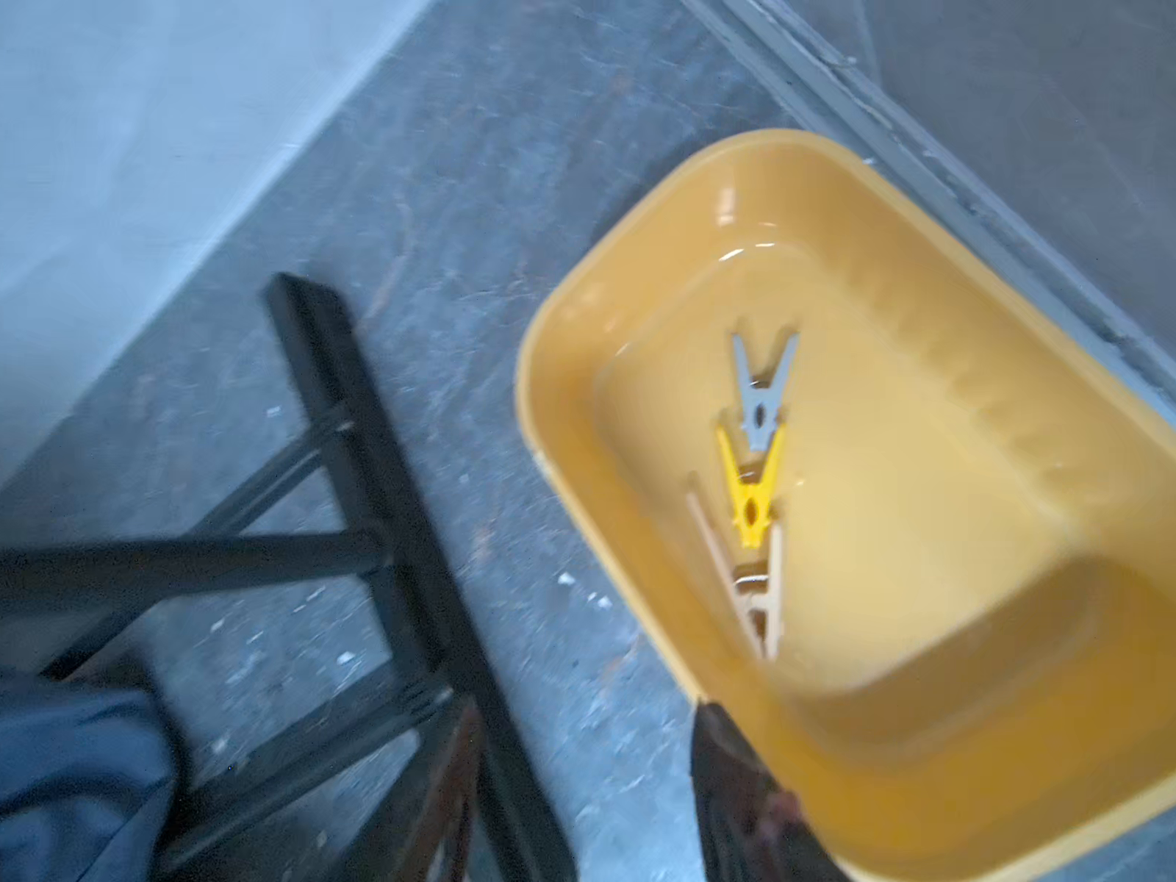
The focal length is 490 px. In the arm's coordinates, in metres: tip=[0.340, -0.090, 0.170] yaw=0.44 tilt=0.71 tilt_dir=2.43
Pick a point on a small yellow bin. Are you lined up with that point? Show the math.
Small yellow bin: at (979, 365)
Where the gripper would land if it went straight down: (689, 621)
Error right in the picture ≈ 0.115 m
Error up in the picture ≈ 0.095 m
Picture right, in the arm's axes = (cos(yaw), sin(yaw)) = (cos(0.44), sin(0.44)) = (0.905, 0.426)
Picture up, in the arm's axes = (-sin(yaw), cos(yaw)) = (-0.426, 0.905)
Move = error right × picture right + error up × picture up = 0.115 × (0.905, 0.426) + 0.095 × (-0.426, 0.905) = (0.064, 0.135) m
Target = tip + move = (0.340, -0.090) + (0.064, 0.135) = (0.404, 0.045) m
Distance to move = √(0.064² + 0.135²) = 0.149 m
Lined up (within 0.02 m)? 0.149 ≥ 0.02, so no
